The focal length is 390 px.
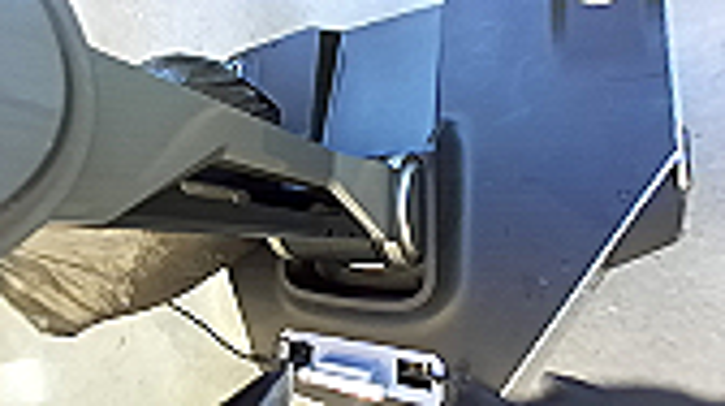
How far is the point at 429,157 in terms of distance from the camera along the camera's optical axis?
1.386 ft

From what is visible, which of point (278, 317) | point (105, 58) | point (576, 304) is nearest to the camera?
point (105, 58)

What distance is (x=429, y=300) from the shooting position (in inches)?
16.06

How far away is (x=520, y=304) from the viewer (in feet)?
1.243

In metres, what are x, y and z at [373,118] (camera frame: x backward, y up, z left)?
(-0.530, 0.115, -0.017)

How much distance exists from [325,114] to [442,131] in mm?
202

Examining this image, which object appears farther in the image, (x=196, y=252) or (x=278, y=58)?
(x=278, y=58)

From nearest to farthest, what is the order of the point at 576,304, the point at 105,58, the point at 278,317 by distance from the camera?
the point at 105,58, the point at 576,304, the point at 278,317

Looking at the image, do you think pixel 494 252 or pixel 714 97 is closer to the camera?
pixel 494 252

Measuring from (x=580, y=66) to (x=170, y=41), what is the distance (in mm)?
1097

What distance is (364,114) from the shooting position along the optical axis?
1.770 ft

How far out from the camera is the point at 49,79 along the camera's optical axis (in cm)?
14.3

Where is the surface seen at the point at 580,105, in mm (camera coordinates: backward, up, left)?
(-397, 100, -225)

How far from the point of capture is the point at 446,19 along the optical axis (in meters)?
0.475

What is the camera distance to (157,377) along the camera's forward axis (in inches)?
44.44

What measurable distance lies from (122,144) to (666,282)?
2.344ft

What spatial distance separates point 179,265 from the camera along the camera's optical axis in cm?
43.0

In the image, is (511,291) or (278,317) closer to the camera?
(511,291)

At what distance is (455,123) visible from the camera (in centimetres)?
44.3

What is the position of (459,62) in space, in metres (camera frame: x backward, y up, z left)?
(-0.457, 0.165, -0.117)

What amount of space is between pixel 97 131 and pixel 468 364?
372mm

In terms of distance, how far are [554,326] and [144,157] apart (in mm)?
367

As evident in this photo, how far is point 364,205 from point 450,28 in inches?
10.43
